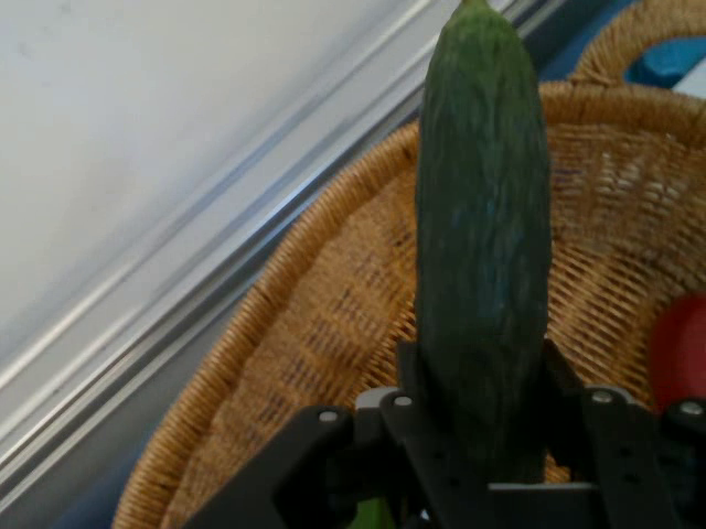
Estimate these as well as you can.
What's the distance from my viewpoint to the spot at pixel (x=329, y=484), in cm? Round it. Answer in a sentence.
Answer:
The range from the camera to the spot at pixel (x=329, y=484) is 13 cm.
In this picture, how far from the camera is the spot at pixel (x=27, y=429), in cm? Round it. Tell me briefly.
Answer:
The depth of the spot at pixel (x=27, y=429) is 42 cm.
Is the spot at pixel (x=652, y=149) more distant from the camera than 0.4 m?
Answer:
no
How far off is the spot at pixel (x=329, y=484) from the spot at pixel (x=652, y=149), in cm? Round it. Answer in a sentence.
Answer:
The 3D distance between the spot at pixel (x=652, y=149) and the spot at pixel (x=329, y=484) comes to 25 cm.
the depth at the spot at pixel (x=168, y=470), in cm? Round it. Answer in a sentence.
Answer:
The spot at pixel (x=168, y=470) appears at a camera distance of 29 cm.
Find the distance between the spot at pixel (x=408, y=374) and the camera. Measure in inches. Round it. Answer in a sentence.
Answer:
In this image, the depth of the spot at pixel (x=408, y=374) is roughly 6 in.
